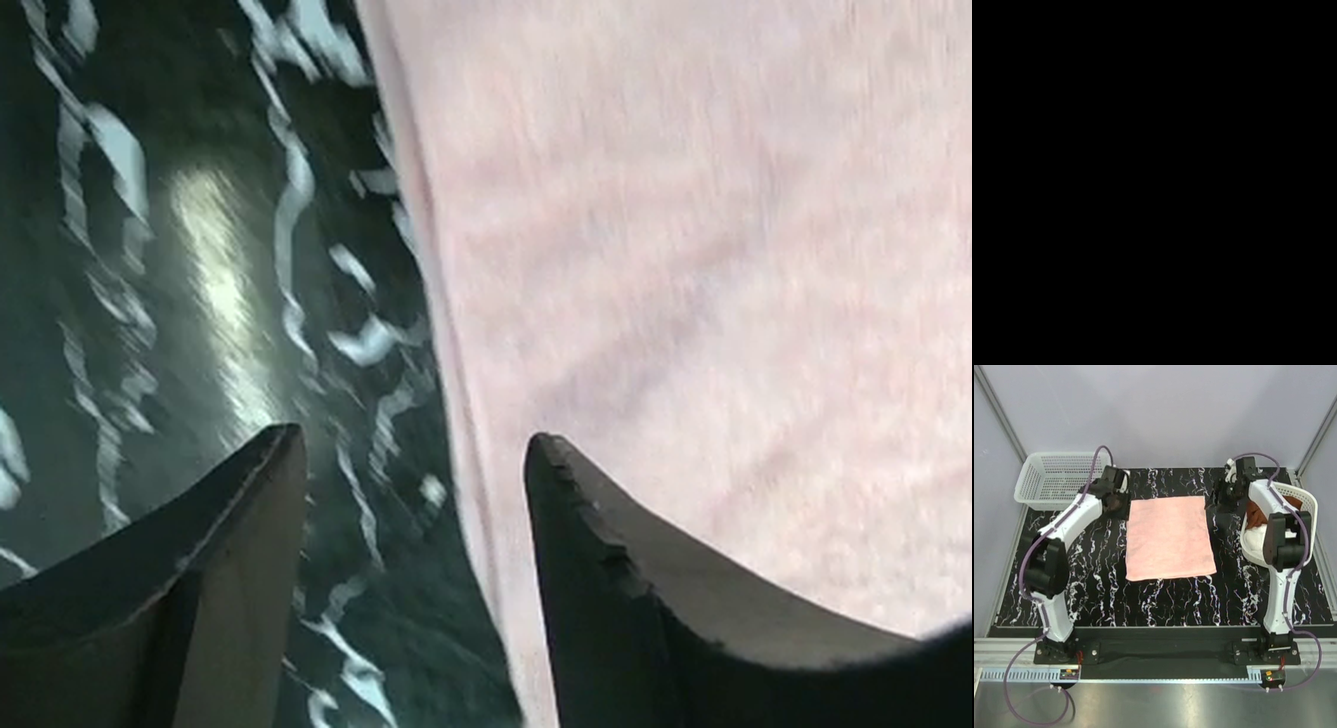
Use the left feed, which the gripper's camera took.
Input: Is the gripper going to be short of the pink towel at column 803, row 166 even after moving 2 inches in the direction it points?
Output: Yep
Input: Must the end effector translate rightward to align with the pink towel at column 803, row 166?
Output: Yep
